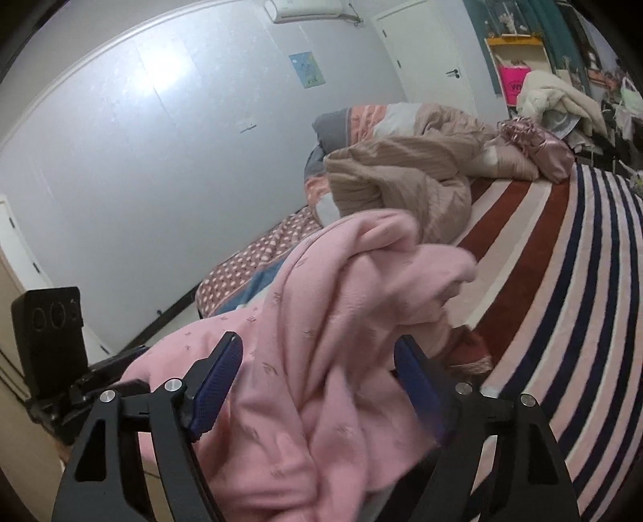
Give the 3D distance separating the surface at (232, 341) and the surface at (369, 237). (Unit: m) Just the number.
0.08
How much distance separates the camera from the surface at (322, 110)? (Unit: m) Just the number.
2.15
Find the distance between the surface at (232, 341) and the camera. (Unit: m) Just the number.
0.11
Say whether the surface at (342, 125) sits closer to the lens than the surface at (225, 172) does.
Yes
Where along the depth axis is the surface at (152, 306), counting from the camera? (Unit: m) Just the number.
1.84
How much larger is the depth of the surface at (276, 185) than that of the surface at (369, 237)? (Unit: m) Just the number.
2.05
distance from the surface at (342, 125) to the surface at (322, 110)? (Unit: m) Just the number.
1.64
